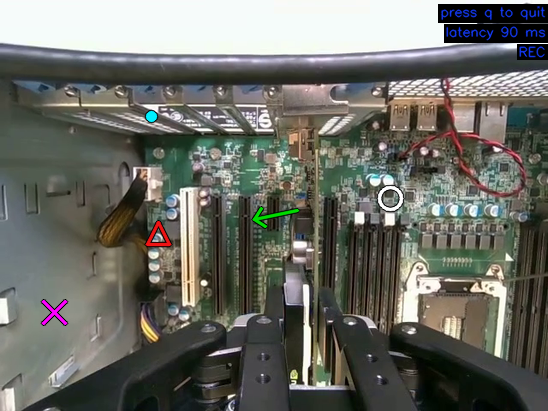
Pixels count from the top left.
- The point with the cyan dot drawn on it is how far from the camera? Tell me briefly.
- 16.2 centimetres or so.
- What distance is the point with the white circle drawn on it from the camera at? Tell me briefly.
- Around 24.3 centimetres.
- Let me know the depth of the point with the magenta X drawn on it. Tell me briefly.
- I'd say 16.3 centimetres.
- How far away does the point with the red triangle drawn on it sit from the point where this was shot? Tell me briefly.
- It's 25.2 centimetres away.
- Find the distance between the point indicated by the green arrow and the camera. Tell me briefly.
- The point indicated by the green arrow sits about 24.9 centimetres away.
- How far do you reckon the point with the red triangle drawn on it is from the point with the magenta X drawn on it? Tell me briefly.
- roughly 9.7 centimetres
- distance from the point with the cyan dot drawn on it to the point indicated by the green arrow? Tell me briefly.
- About 11.1 centimetres.
